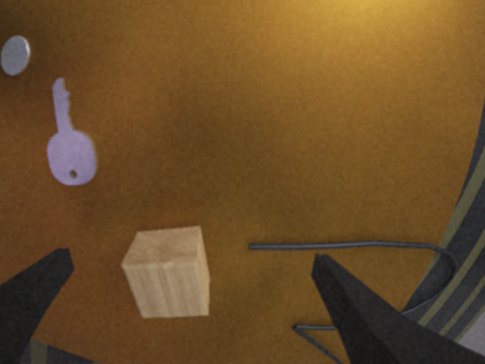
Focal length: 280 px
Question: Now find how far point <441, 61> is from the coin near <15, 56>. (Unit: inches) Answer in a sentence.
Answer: The distance separating the coin near <15, 56> and point <441, 61> is roughly 8.0 in.

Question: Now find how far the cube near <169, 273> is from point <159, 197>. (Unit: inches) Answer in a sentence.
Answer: The distance separating point <159, 197> and the cube near <169, 273> is roughly 1.3 in.

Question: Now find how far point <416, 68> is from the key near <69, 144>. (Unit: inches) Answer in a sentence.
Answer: The distance separating the key near <69, 144> and point <416, 68> is roughly 6.3 in.

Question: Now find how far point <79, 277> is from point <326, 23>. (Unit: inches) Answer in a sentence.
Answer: The distance separating point <326, 23> and point <79, 277> is roughly 6.7 in.

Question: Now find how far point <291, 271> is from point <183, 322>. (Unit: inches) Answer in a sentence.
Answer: The distance separating point <183, 322> and point <291, 271> is roughly 2.6 in.

